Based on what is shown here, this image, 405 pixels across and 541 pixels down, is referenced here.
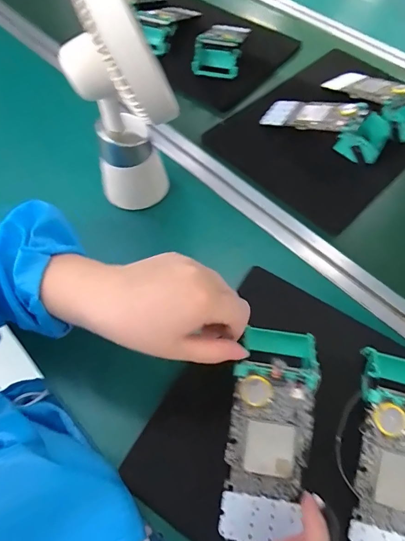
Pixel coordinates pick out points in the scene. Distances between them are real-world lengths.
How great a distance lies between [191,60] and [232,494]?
0.609 metres

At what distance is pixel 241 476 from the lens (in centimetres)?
31.0

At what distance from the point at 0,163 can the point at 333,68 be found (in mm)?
747

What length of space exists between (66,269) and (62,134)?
70.6 cm

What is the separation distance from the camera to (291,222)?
0.470 meters

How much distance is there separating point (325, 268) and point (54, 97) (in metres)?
0.736

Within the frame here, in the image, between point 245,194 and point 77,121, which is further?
point 77,121

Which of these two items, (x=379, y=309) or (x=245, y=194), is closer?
(x=379, y=309)

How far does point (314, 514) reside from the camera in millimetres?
262

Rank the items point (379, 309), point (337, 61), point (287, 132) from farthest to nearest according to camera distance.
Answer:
point (337, 61) > point (287, 132) > point (379, 309)

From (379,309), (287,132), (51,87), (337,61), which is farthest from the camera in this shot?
(51,87)

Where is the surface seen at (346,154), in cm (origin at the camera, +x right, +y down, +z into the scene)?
(20.5, -16.6, 51.0)

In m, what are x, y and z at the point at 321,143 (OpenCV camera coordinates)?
(0.173, -0.185, 0.522)

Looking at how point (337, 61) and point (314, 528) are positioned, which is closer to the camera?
point (314, 528)

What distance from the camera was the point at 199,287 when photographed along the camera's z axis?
0.269m

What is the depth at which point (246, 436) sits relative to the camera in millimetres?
314

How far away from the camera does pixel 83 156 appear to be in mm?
936

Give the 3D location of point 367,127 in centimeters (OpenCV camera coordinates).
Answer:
(23.7, -20.4, 51.1)

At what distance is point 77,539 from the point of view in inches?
9.94

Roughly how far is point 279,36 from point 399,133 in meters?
0.350

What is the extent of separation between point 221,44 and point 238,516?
65.1 centimetres

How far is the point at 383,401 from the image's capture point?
0.311 metres

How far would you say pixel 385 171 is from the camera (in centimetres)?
50.1
